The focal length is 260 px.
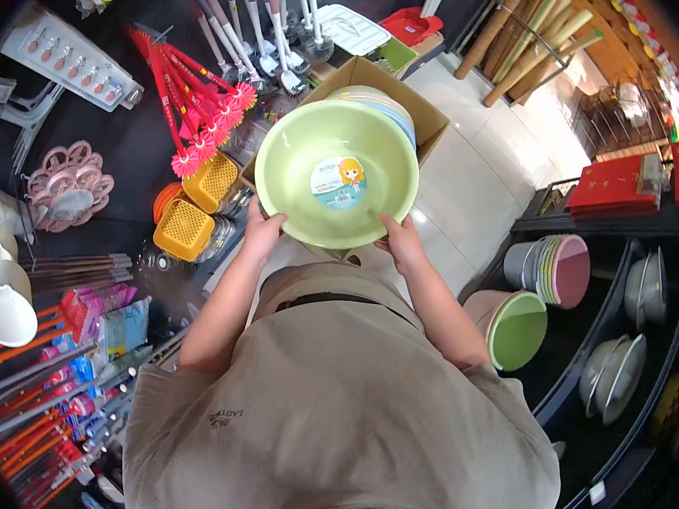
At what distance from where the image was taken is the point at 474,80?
1.533m

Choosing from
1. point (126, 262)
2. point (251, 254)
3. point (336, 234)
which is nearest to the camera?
point (251, 254)

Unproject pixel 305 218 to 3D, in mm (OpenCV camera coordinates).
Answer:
(-80, -86, 616)

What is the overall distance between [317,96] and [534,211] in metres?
1.699

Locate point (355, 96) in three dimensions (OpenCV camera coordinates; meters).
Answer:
(0.043, -0.437, 0.630)

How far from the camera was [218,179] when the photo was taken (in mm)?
1030

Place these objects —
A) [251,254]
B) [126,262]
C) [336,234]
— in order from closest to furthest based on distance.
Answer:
[251,254]
[336,234]
[126,262]

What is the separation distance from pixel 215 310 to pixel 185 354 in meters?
0.089

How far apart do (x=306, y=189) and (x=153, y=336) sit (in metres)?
1.242

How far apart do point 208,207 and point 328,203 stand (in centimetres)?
69.3

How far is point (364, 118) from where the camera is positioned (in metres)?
0.551

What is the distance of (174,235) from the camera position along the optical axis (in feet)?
3.289

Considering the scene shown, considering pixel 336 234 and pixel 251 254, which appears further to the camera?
pixel 336 234

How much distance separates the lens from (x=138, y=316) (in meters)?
0.866

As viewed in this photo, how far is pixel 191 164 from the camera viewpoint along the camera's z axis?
26.06 inches

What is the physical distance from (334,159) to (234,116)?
1.242ft

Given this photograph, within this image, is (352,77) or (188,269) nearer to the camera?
(352,77)

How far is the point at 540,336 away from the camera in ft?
3.329

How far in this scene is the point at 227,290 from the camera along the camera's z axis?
38.4 centimetres

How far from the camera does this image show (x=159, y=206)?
1.007 meters

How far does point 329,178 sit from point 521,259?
1163 mm

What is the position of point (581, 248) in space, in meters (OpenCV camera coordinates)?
(1.177, -0.036, 0.865)
